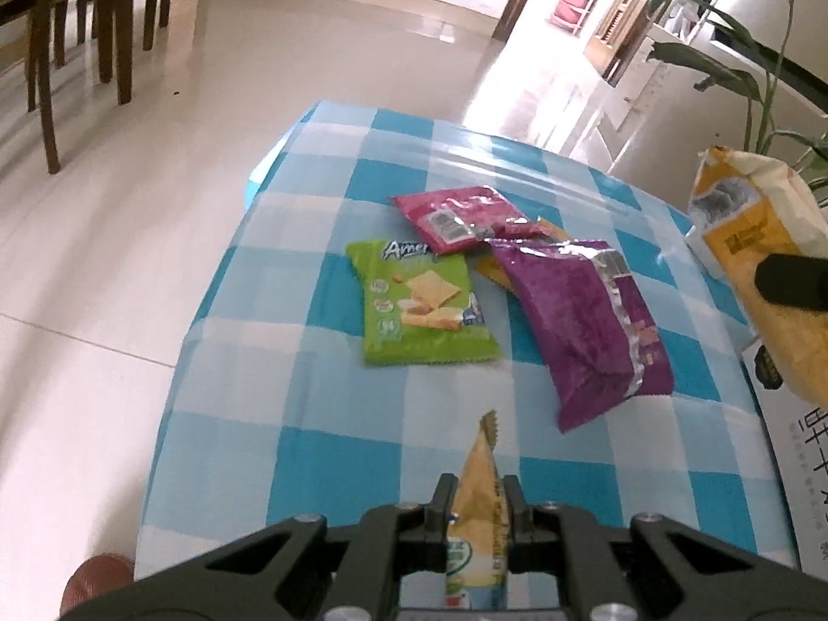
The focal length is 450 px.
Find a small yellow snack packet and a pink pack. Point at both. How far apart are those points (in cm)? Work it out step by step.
Small yellow snack packet: pixel (477, 533), depth ≈ 11.1 cm
Pink pack: pixel (453, 221), depth ≈ 26.3 cm
Difference in the image plane ≈ 13.5 cm
Depth difference = 26.3 − 11.1 = 15.2 cm
Distance = √(difference in the image plane² + depth difference²) = √(13.5² + 15.2²) = 20.3 cm
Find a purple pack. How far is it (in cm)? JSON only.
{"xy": [595, 330], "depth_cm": 23.1}
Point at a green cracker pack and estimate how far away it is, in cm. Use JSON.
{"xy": [423, 314], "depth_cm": 22.6}
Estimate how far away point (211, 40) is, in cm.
99.0
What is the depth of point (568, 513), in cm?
9.9
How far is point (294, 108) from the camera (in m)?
0.860
